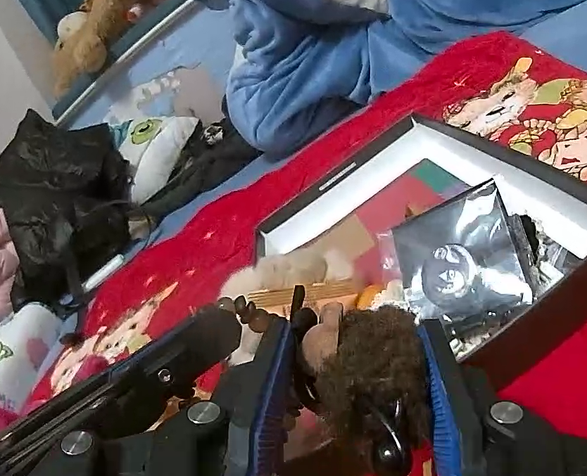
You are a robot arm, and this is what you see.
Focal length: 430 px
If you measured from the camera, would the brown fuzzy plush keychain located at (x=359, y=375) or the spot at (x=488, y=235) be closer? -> The brown fuzzy plush keychain located at (x=359, y=375)
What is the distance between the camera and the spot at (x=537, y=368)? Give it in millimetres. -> 171 mm
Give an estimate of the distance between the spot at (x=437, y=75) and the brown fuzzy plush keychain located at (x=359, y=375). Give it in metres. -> 0.585 m
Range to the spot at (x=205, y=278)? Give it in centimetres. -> 56.0 cm
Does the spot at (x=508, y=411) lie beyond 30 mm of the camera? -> Yes
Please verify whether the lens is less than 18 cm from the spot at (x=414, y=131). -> No
